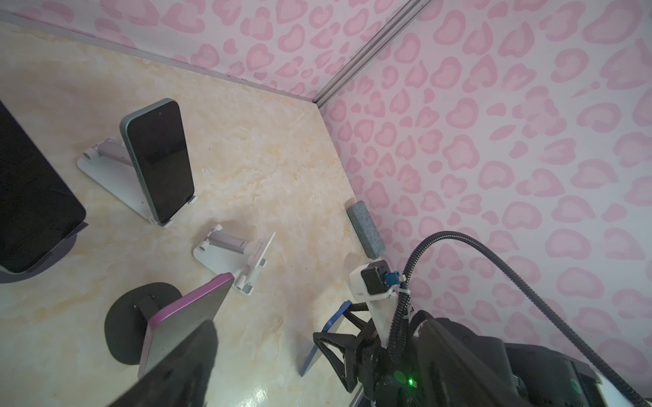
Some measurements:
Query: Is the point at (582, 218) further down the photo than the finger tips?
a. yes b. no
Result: b
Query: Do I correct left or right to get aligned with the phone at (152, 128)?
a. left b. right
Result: a
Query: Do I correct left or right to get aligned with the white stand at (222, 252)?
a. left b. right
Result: a
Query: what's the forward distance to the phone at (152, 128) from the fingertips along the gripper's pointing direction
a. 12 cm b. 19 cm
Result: b
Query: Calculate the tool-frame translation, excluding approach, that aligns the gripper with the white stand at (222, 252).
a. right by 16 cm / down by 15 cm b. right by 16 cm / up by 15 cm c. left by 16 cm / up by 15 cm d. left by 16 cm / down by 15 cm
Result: d
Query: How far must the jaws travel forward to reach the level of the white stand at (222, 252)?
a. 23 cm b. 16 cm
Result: a
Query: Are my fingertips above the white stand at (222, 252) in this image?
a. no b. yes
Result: a
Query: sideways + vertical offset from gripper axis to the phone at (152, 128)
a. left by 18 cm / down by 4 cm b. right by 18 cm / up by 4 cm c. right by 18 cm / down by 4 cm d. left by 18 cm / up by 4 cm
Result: d
